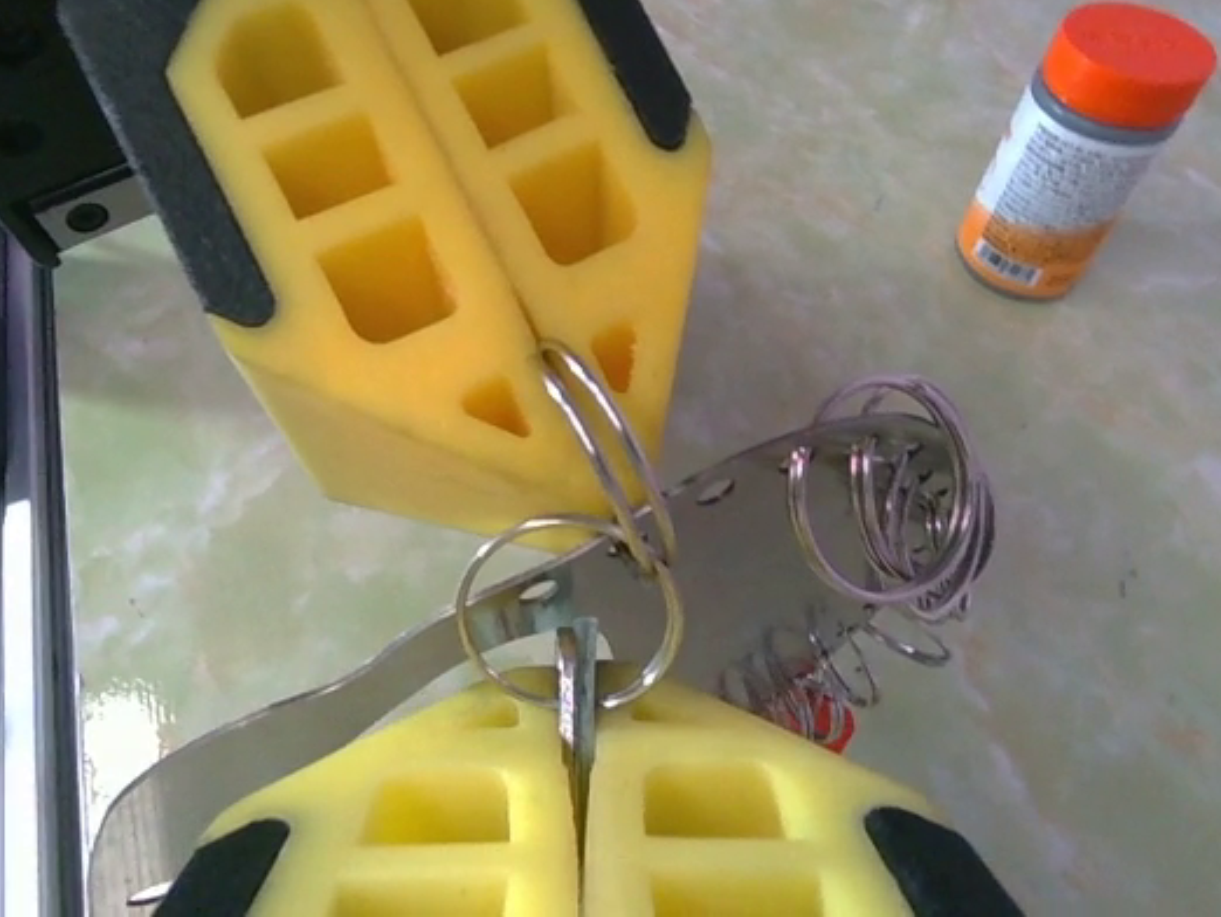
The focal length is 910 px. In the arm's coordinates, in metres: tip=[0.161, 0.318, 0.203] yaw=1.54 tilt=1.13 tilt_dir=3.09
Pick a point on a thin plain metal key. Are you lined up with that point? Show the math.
Thin plain metal key: at (571, 681)
Going straight down, the gripper lands: below the picture
Error right in the picture ≈ -0.001 m
Error up in the picture ≈ -0.001 m
Picture right, in the arm's axes = (cos(yaw), sin(yaw)) = (cos(1.54), sin(1.54)) = (0.031, 1.000)
Picture up, in the arm's axes = (-sin(yaw), cos(yaw)) = (-1.000, 0.031)
Move = error right × picture right + error up × picture up = -0.001 × (0.031, 1.000) + (-0.001) × (-1.000, 0.031) = (0.001, -0.001) m
New position = tip + move = (0.161, 0.318) + (0.001, -0.001) = (0.162, 0.317) m
Length of the move = √(0.001² + (-0.001)²) = 0.001 m
Lined up (within 0.02 m)? 0.001 < 0.02, so yes
